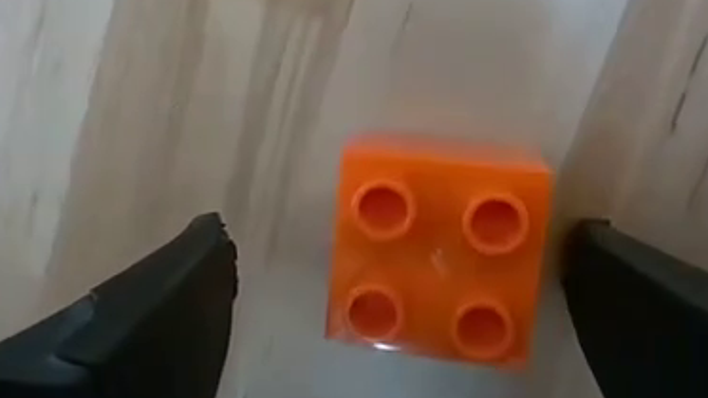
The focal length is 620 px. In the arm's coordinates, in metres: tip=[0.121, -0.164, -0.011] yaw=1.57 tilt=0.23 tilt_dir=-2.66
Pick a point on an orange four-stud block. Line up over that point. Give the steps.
Orange four-stud block: pixel (437, 271)
Where the gripper would land: (405, 243)
Offset right in the picture ≈ 0.005 m
Offset up in the picture ≈ 0.001 m
Picture right, in the arm's axes = (cos(yaw), sin(yaw)) = (cos(1.57), sin(1.57)) = (0.001, 1.000)
Picture up, in the arm's axes = (-sin(yaw), cos(yaw)) = (-1.000, 0.001)
Move = offset right × picture right + offset up × picture up = 0.005 × (0.001, 1.000) + 0.001 × (-1.000, 0.001) = (-0.001, 0.005) m
Goal = tip + move = (0.121, -0.164) + (-0.001, 0.005) = (0.120, -0.159) m
Length of the move = √((-0.001)² + 0.005²) = 0.005 m
Lined up before the move (within 0.02 m)? 0.005 < 0.02, so yes
